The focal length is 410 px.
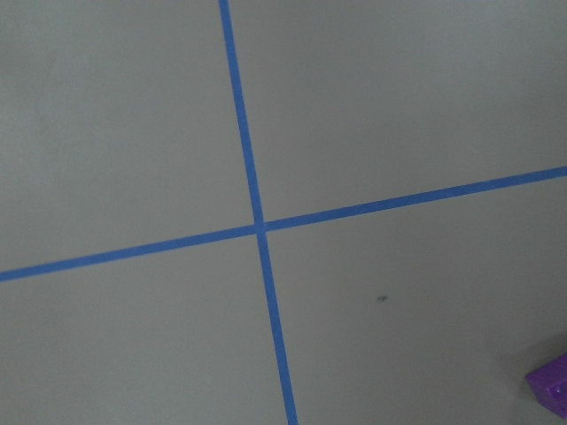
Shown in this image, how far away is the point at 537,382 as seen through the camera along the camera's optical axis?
377 millimetres

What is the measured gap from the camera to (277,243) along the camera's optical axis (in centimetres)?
41.9

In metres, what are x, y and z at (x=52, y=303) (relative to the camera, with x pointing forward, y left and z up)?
(0.424, 0.238, -0.091)

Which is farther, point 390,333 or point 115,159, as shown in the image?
point 115,159

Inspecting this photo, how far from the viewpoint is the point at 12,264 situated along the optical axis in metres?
0.429

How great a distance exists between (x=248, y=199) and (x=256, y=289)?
9.2cm

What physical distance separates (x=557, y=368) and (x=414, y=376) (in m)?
0.129

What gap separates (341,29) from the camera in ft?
1.422

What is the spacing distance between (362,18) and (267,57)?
0.356 feet

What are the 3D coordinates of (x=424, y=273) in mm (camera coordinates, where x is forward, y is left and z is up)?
(409, -140, -58)

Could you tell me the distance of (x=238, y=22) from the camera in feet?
1.441

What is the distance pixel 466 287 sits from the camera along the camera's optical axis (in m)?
0.406

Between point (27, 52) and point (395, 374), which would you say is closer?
point (395, 374)

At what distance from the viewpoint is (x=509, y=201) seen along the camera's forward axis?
41.1 cm

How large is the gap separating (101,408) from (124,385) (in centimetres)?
3.3

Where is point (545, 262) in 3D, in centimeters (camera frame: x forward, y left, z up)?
(40.5, -25.7, -4.7)

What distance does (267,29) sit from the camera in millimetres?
437

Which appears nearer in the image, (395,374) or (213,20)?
(395,374)

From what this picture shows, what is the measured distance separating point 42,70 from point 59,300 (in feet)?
0.815

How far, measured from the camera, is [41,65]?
17.57 inches

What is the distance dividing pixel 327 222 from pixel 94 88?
0.287 m
